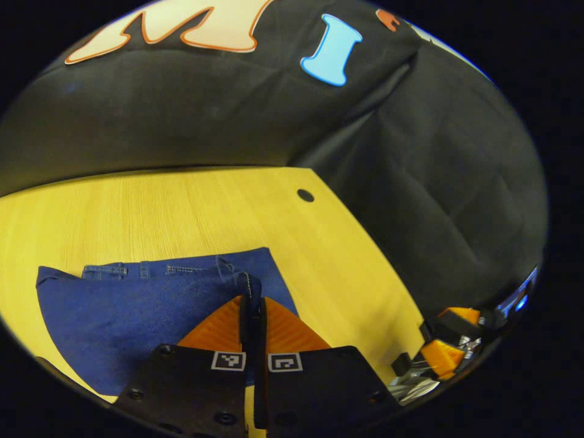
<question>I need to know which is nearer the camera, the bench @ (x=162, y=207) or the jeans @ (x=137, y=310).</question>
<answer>The jeans</answer>
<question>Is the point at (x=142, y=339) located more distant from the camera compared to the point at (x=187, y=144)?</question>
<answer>No</answer>
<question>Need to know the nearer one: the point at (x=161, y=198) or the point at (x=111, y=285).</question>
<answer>The point at (x=111, y=285)</answer>
